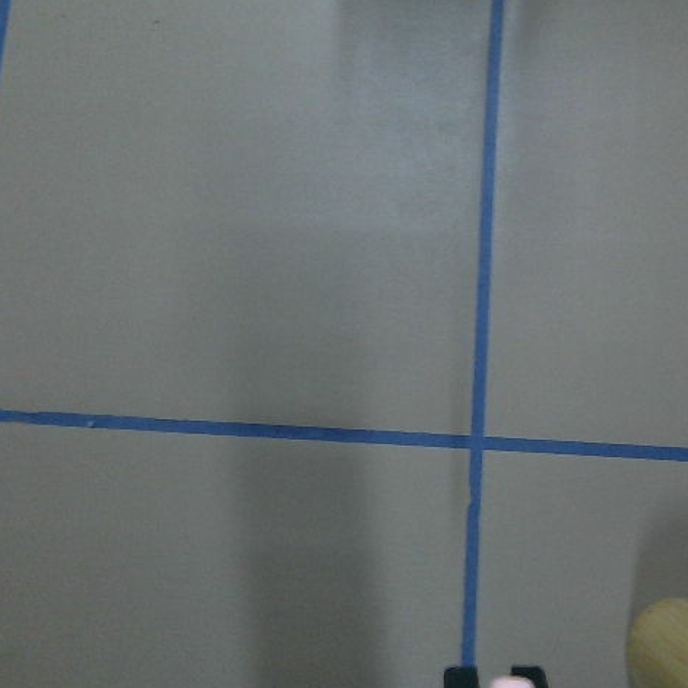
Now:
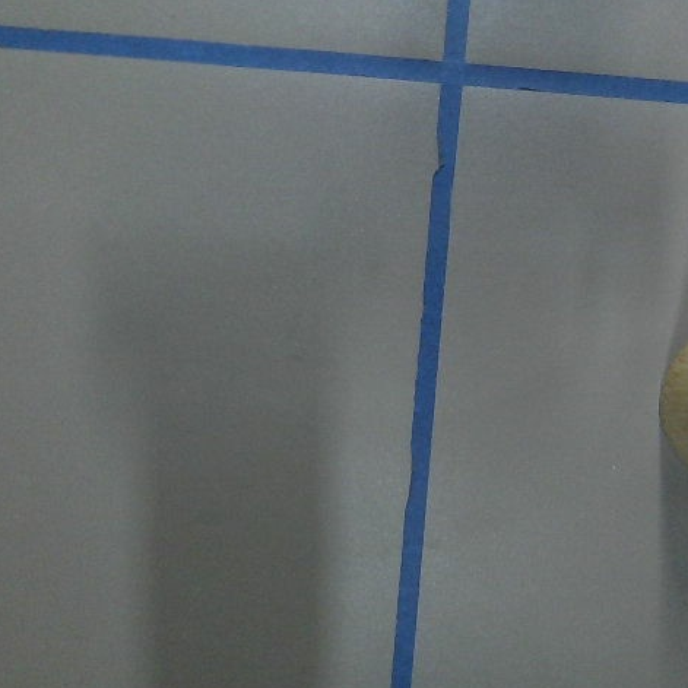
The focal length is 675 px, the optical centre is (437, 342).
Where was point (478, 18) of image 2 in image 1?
[492, 409]
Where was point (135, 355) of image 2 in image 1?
[272, 635]
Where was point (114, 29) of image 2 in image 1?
[267, 422]
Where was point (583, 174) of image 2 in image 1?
[564, 504]
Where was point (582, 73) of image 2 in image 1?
[558, 441]
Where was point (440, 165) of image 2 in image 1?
[471, 502]
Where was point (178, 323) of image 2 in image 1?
[302, 611]
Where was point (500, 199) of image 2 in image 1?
[511, 521]
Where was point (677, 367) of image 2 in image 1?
[634, 634]
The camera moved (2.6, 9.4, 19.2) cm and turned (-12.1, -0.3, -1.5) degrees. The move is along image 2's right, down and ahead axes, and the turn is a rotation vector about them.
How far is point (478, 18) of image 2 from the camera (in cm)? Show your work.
Match in image 1: (492, 409)
Lens distortion: small
Without the rotation = (492, 409) rotated by (12.1, 0.3, 1.5) degrees = (496, 267)
Parallax in y = 267 − 18 = 249 px
Pixels from centre = 267 − 342 = -75 px
Depth = (focal length × move down − pixels from centre × move ahead) ÷ parallax = (675 × 9.4 − (-75) × 19.2) ÷ 249 = (6345 − (-1440)) ÷ 249 = 7785 ÷ 249 = 31.3 cm
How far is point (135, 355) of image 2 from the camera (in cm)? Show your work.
Match in image 1: (272, 635)
Lens distortion: small
Without the rotation = (272, 635) rotated by (12.1, 0.3, 1.5) degrees = (281, 473)
Parallax in x = 281 − 135 = 146 px
Pixels from centre = 281 − 437 = -156 px
Depth = (focal length × move right − pixels from centre × move ahead) ÷ parallax = (675 × 2.6 − (-156) × 19.2) ÷ 146 = (1755 − (-2995.2)) ÷ 146 = 4750.2 ÷ 146 = 32.5 cm
